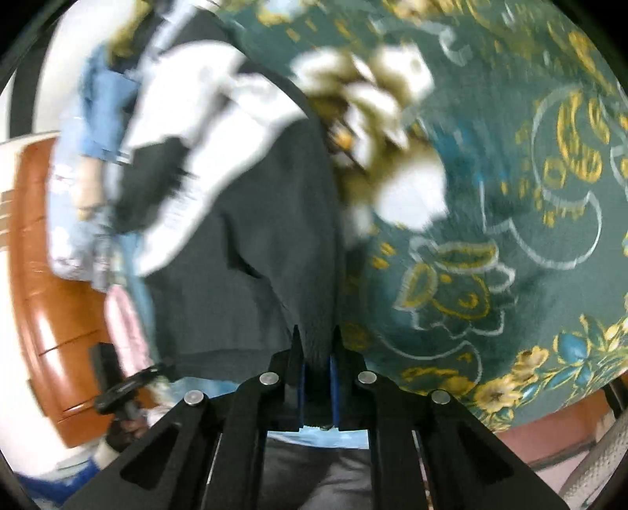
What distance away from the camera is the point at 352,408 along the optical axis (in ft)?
0.215

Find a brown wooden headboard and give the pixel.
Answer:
(43, 298)

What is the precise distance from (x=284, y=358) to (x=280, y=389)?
0.020 metres

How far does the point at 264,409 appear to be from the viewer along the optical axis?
6.7 centimetres

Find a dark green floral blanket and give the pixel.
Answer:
(510, 220)

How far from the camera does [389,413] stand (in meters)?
0.058

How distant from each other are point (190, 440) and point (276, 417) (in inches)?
1.10

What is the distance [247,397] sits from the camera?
0.067 meters

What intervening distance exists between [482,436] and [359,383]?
0.046 meters

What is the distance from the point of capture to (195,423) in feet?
0.178

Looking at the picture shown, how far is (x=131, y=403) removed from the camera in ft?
0.841

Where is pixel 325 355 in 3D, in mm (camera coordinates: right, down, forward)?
(5, 38, 100)

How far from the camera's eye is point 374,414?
0.061 meters

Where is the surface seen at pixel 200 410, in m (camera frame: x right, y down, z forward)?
(-0.035, 0.045, 0.060)

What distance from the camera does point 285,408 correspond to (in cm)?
6.7
